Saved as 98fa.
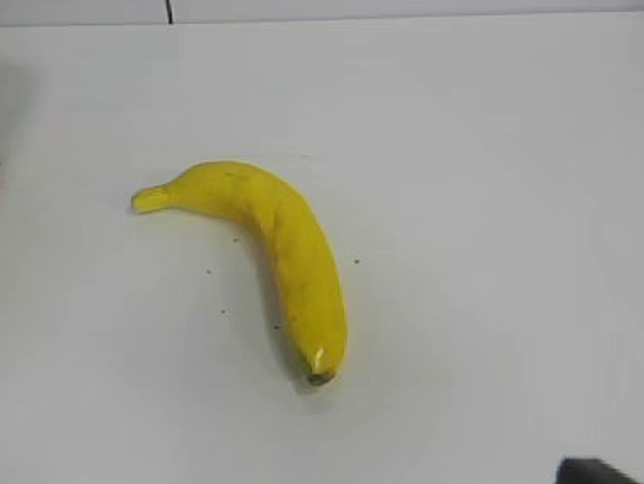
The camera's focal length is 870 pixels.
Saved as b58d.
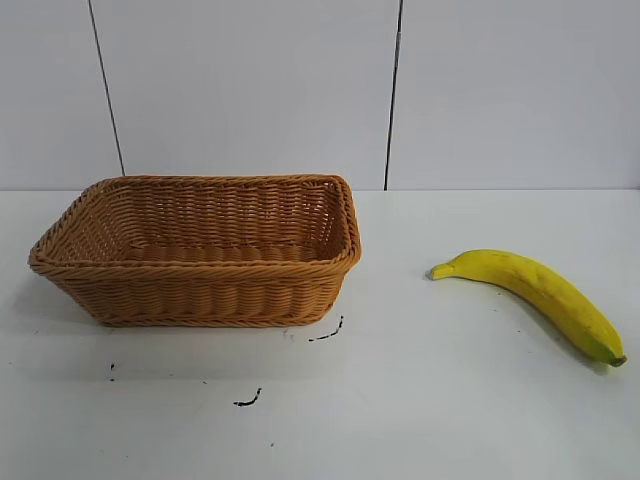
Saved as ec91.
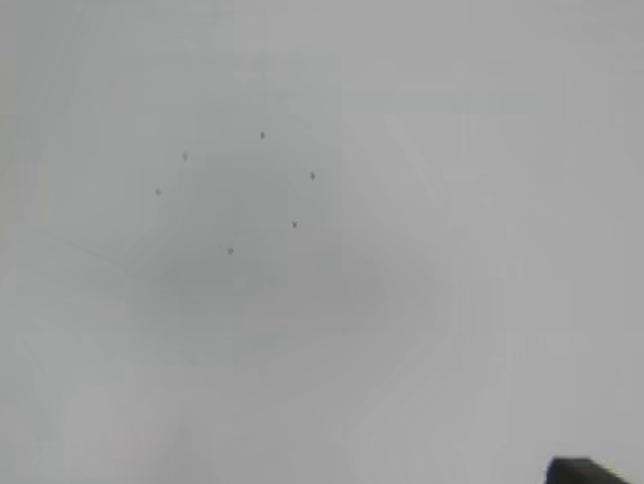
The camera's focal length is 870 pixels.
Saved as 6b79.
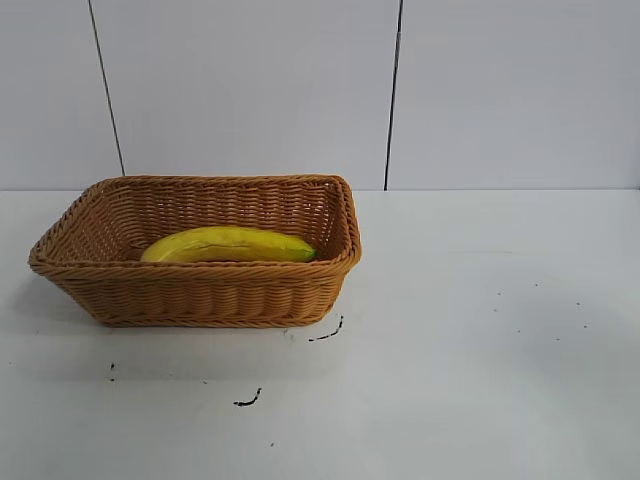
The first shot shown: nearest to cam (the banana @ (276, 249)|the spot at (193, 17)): the banana @ (276, 249)
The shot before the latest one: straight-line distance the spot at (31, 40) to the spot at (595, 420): 0.409 metres
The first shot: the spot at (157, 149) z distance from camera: 0.593 metres
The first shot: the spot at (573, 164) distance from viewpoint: 0.575 metres
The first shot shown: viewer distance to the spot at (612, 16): 0.710 metres
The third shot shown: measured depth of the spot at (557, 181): 0.485 metres
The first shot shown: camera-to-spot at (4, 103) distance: 0.638 metres
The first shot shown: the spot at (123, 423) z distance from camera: 0.427 metres
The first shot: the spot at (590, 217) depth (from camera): 0.538 metres
